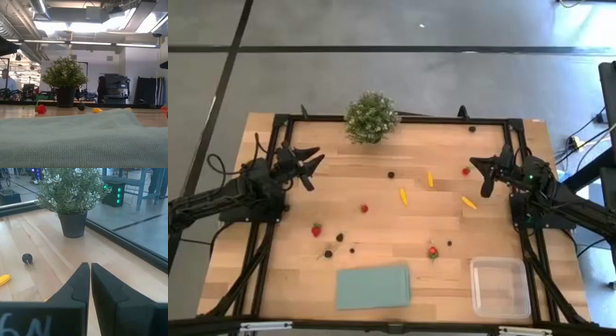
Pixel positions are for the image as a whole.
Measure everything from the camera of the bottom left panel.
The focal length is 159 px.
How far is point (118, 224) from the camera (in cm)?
255.7
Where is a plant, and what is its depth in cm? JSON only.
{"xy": [71, 190], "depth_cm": 36.6}
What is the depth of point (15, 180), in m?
4.461
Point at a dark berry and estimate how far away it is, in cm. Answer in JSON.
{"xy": [27, 259], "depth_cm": 37.3}
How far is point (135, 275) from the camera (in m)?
0.325
